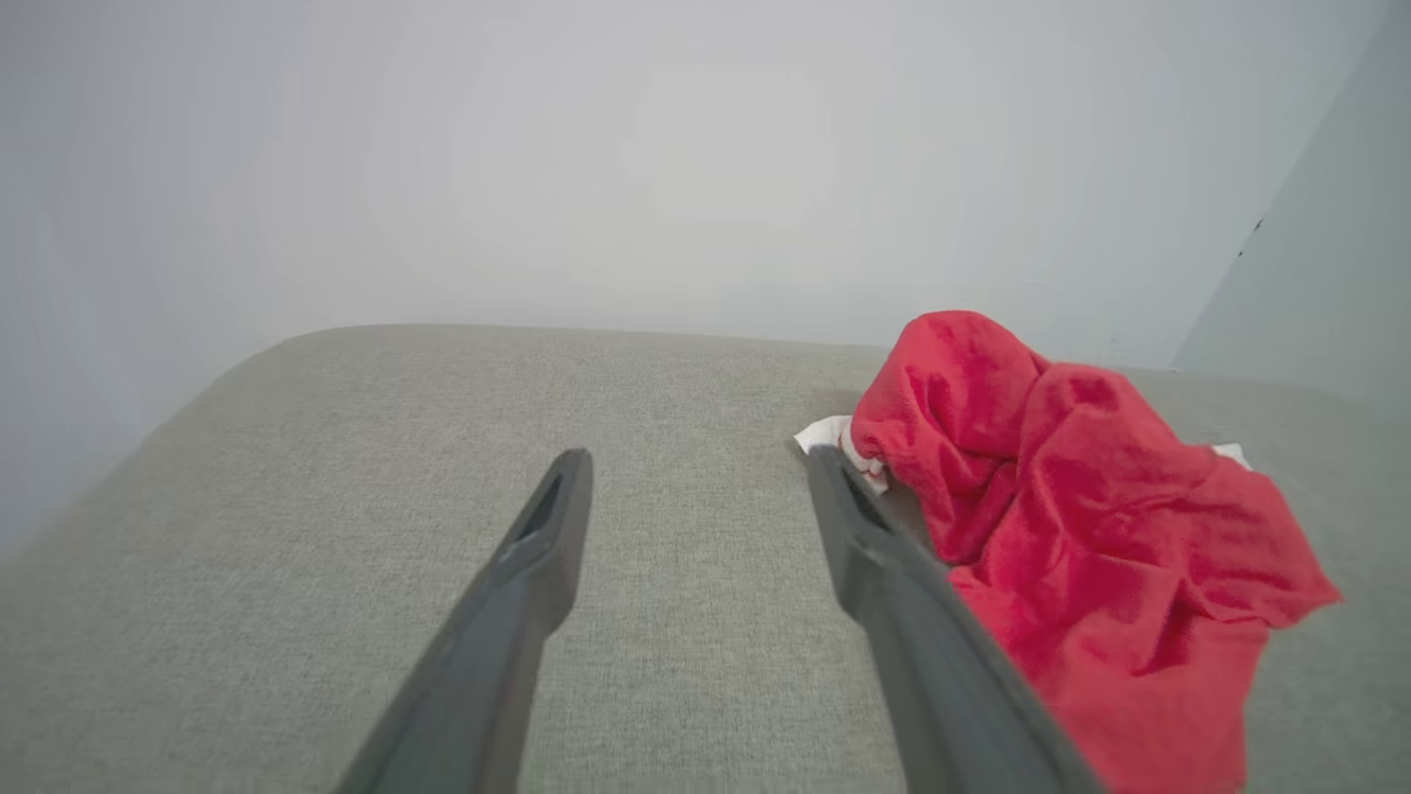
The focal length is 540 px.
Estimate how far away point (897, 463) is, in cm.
25.8
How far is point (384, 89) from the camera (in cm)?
44.1
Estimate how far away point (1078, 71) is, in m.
0.48
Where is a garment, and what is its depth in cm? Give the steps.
Location: (1124, 547)
Opposite edges: (941, 313), (1242, 702)
Size in pixels = sqrt((1242 - 941)^2 + (702 - 313)^2) = 492 px
Actual size ≈ 19.5 cm
Distance from the camera = focal length * actual size / size in pixels = 540 * 19.5 / 492 = 21.4 cm
